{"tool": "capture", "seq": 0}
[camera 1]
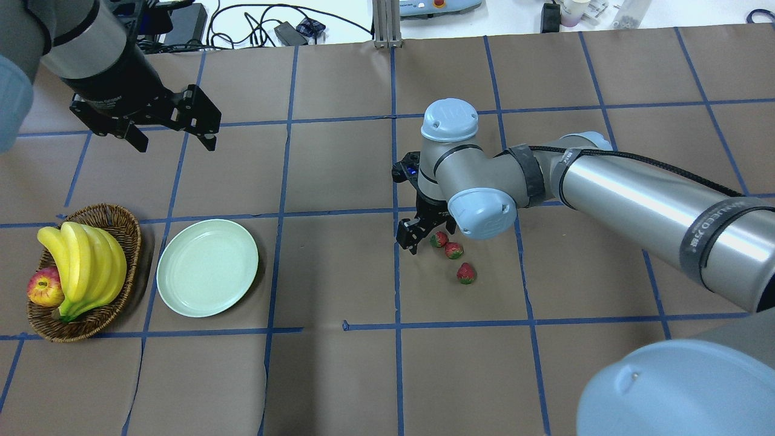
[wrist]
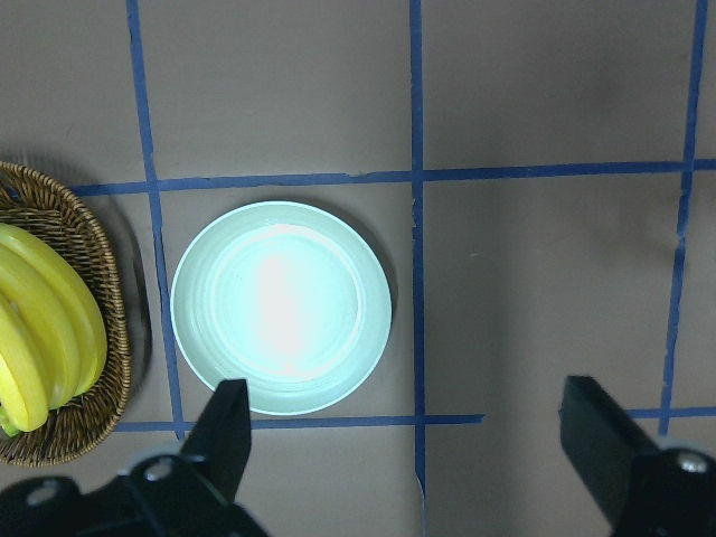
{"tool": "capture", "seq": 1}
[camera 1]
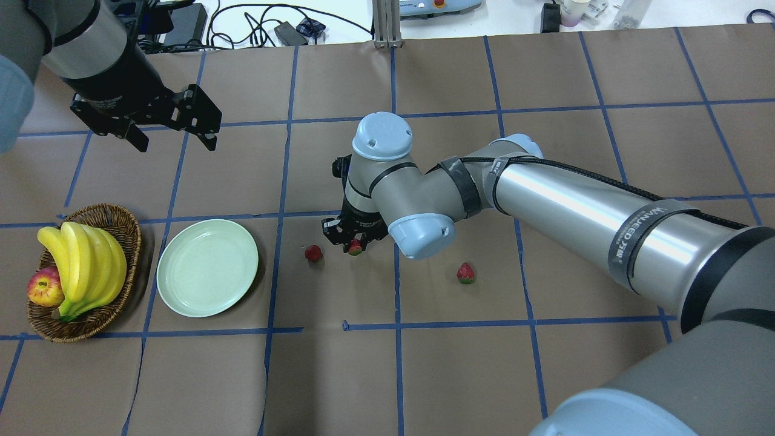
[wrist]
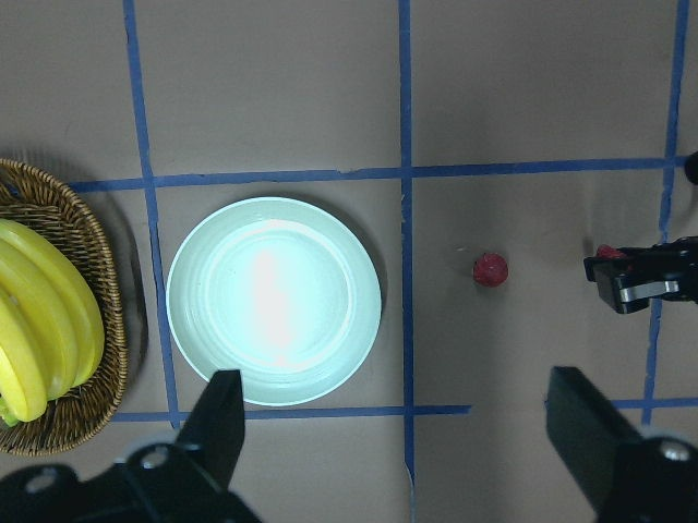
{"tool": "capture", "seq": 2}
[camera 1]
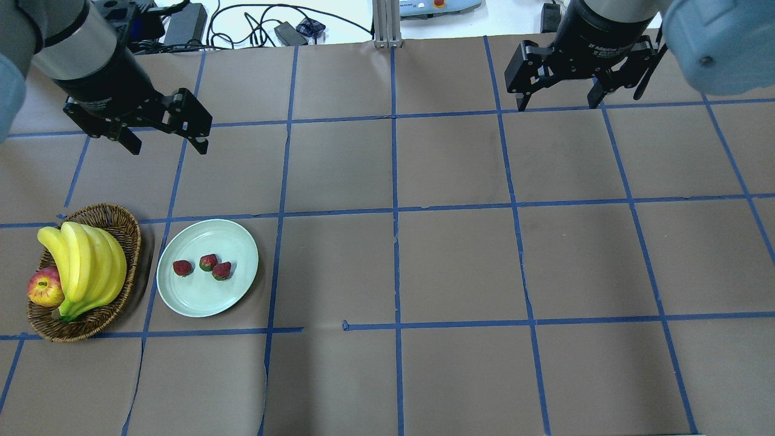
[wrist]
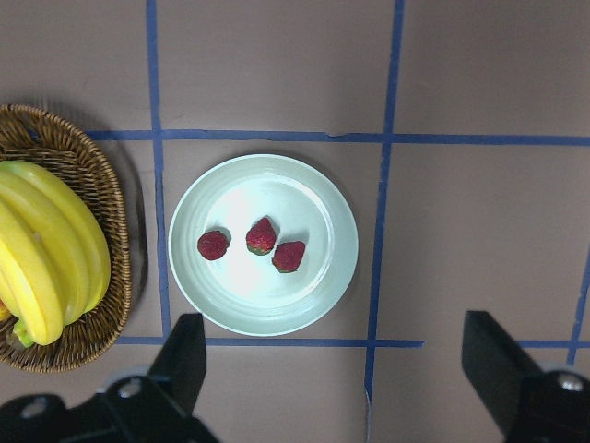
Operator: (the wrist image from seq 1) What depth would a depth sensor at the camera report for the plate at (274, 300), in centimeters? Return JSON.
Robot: {"result_cm": 48.5}
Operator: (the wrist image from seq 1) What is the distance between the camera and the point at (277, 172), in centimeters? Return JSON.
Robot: {"result_cm": 46.7}
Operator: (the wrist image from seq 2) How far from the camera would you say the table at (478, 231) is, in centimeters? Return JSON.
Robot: {"result_cm": 47.0}
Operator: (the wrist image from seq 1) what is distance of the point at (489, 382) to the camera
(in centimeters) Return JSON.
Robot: {"result_cm": 50.7}
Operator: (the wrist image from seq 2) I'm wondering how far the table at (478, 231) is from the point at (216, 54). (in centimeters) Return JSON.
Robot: {"result_cm": 33.0}
